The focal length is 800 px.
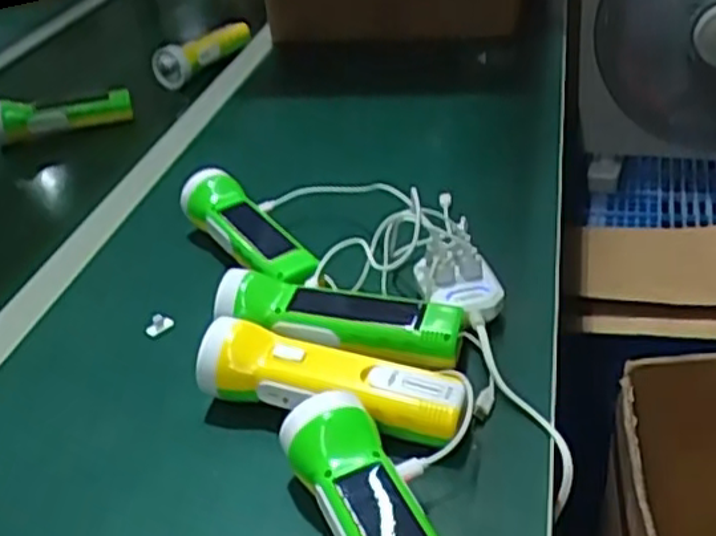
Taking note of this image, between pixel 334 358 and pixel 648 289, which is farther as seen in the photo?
pixel 648 289

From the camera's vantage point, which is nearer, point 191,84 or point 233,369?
point 233,369

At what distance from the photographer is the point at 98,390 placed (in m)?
0.551

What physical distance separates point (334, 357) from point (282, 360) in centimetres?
3.2

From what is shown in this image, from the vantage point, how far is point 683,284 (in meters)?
1.098

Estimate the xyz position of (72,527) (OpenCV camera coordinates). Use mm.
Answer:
(-164, 149, 449)

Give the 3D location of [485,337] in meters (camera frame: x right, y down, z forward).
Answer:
(0.085, 0.047, 0.538)

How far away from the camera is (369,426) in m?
0.443

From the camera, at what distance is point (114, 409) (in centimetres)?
53.2

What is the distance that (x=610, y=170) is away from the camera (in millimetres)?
1181

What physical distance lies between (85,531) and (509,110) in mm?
654

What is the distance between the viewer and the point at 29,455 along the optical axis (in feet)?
1.665

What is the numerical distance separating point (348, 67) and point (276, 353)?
0.621 metres

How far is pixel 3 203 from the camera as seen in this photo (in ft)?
3.246

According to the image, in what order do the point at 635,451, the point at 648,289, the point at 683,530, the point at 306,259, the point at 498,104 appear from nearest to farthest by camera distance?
the point at 306,259, the point at 635,451, the point at 498,104, the point at 683,530, the point at 648,289

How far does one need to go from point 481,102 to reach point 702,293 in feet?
1.472

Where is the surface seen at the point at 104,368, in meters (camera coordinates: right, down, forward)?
(-0.186, 0.074, 0.574)

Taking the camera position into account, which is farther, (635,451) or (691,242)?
(691,242)

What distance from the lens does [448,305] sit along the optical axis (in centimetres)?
54.9

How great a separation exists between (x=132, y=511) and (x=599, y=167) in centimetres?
91.5

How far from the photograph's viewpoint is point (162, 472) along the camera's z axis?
1.574ft

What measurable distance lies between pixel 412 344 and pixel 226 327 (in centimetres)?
12.0

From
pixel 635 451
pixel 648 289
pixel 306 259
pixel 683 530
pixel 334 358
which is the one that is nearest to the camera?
pixel 334 358
